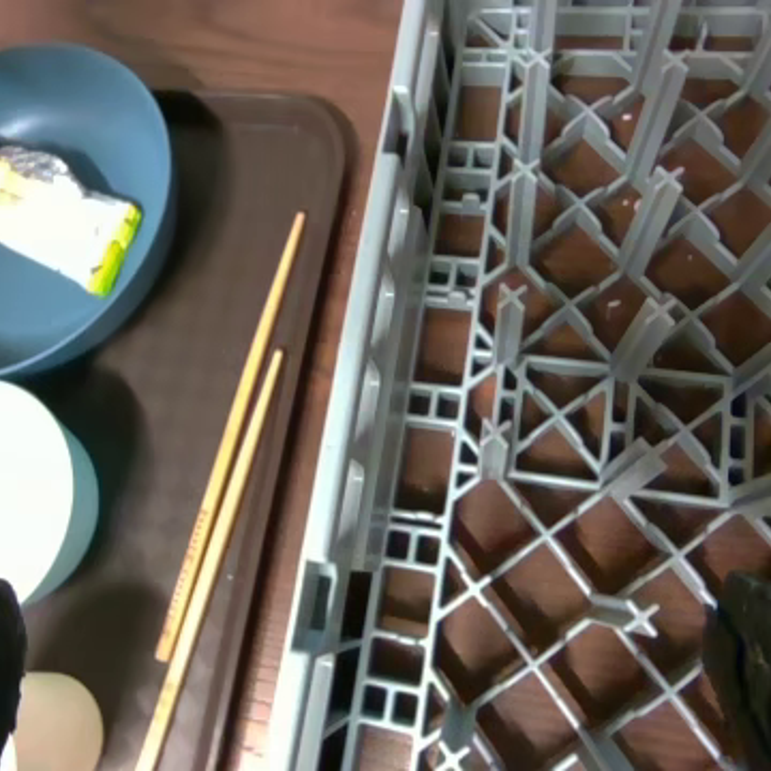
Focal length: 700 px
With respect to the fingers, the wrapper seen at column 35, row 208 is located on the left.
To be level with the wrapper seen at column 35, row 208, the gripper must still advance 12 in.
